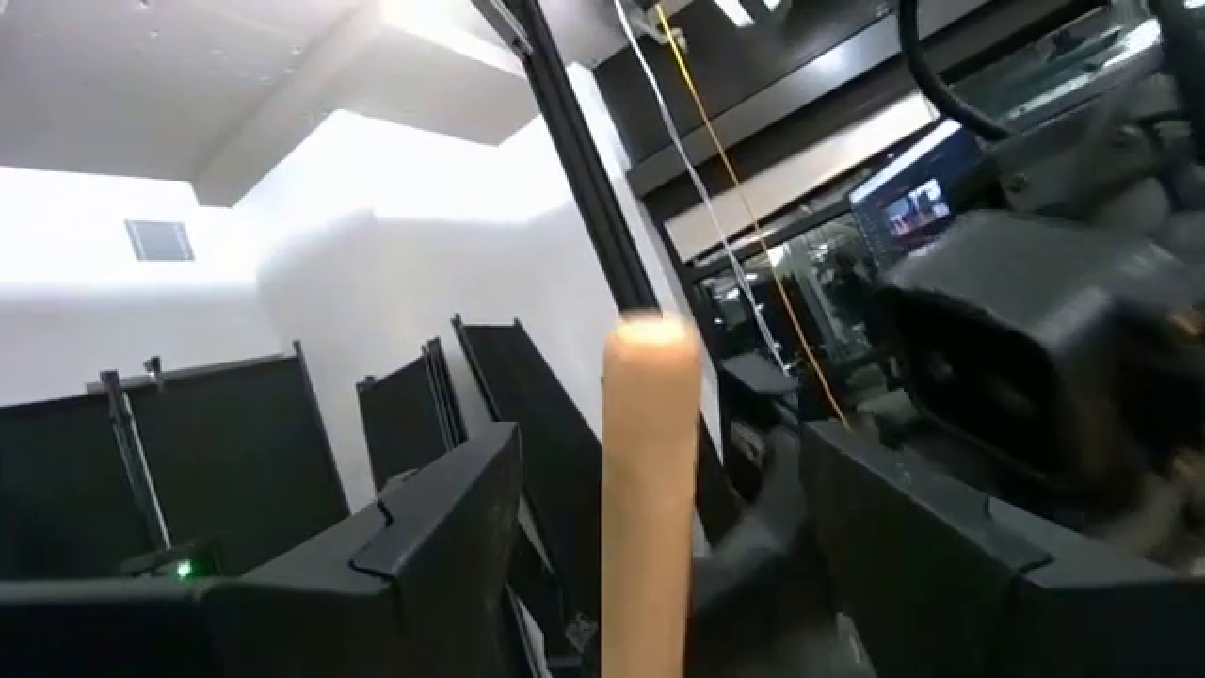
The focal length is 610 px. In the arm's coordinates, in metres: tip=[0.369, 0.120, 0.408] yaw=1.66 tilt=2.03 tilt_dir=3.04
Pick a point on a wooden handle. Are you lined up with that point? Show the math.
Wooden handle: pixel (654, 364)
Where the gripper would land, going straight down: (684, 471)
Error right in the picture: about 0.000 m
Error up in the picture: about -0.011 m, after correcting for the viewing angle (in raw pixels, the point is above the landing spot)
Picture right, in the arm's axes = (cos(yaw), sin(yaw)) = (cos(1.66), sin(1.66)) = (-0.089, 0.996)
Picture up, in the arm's axes = (-sin(yaw), cos(yaw)) = (-0.996, -0.089)
Move = error right * picture right + error up * picture up = 0.000 * (-0.089, 0.996) + (-0.011) * (-0.996, -0.089) = (0.011, 0.001) m
New position = tip + move = (0.369, 0.120) + (0.011, 0.001) = (0.380, 0.121) m
Distance to move = sqrt(0.011^2 + 0.001^2) = 0.011 m
Lined up (within 0.02 m)? 0.011 < 0.02, so yes
